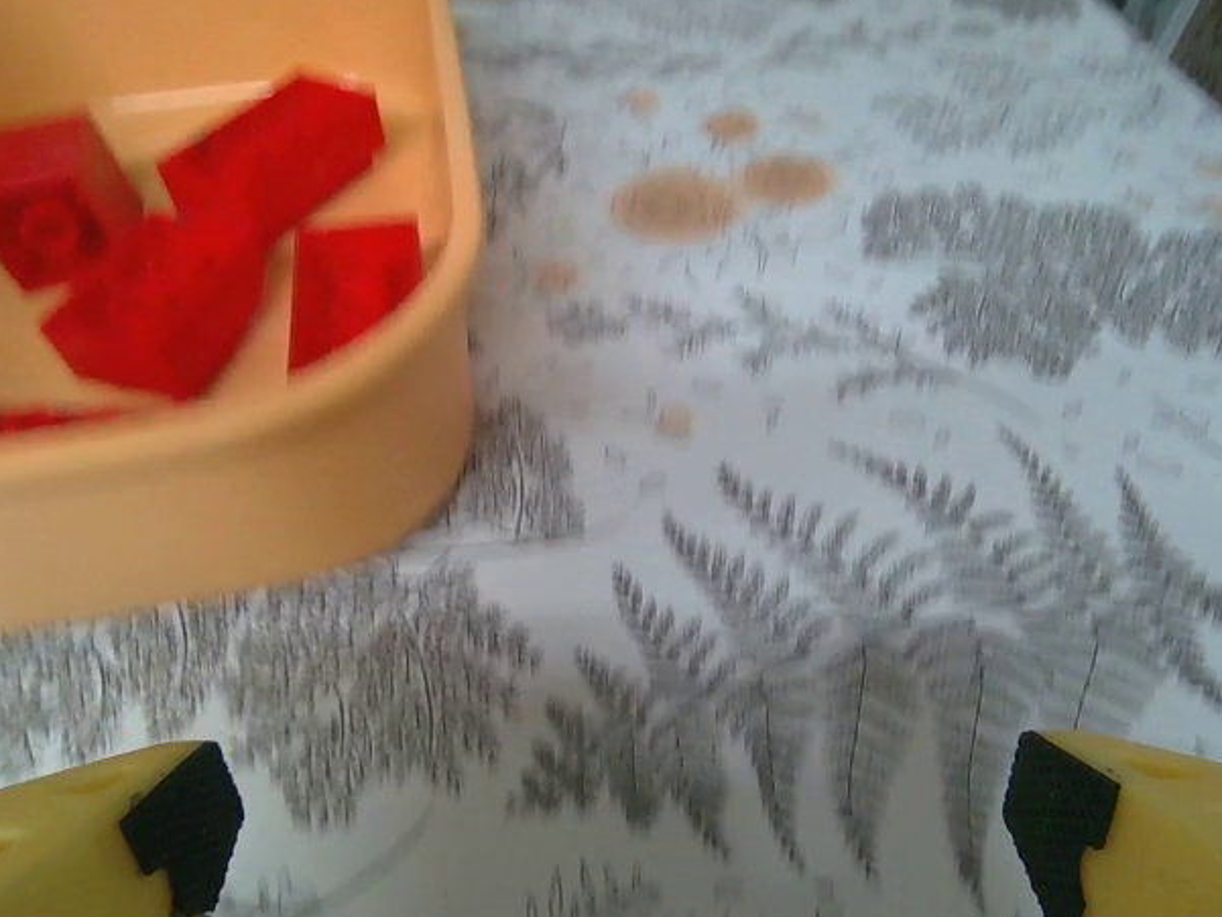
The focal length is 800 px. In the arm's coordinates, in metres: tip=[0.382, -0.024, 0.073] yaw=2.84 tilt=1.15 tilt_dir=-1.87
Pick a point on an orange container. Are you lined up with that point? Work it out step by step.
Orange container: pixel (224, 495)
Spot straight below the gripper: (628, 891)
Error right in the picture ≈ -0.064 m
Error up in the picture ≈ 0.049 m
Picture right, in the arm's axes = (cos(yaw), sin(yaw)) = (cos(2.84), sin(2.84)) = (-0.955, 0.297)
Picture up, in the arm's axes = (-sin(yaw), cos(yaw)) = (-0.297, -0.955)
Move = error right × picture right + error up × picture up = -0.064 × (-0.955, 0.297) + 0.049 × (-0.297, -0.955) = (0.047, -0.066) m
New position = tip + move = (0.382, -0.024) + (0.047, -0.066) = (0.429, -0.090) m
Length of the move = √(0.047² + (-0.066)²) = 0.081 m
Lined up (within 0.02 m)? 0.081 ≥ 0.02, so no
